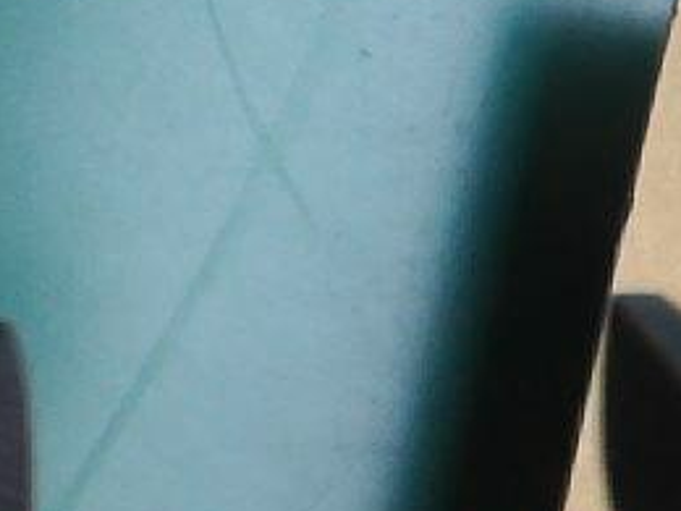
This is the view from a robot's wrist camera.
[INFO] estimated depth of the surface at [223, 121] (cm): 30.6
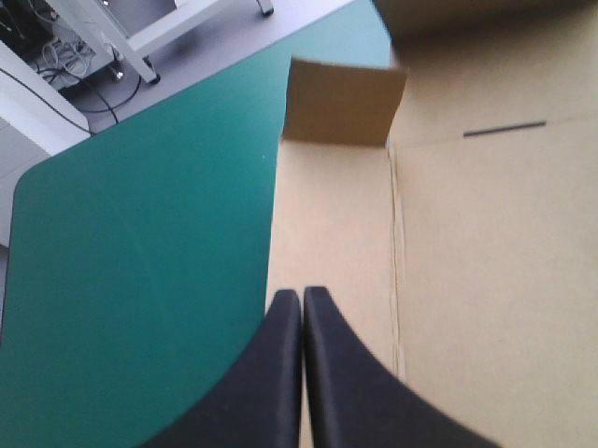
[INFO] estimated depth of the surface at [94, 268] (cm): 50.6
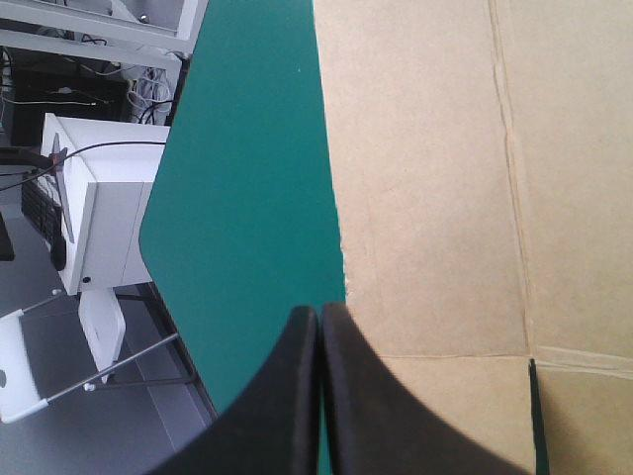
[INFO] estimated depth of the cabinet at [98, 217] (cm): 145.5
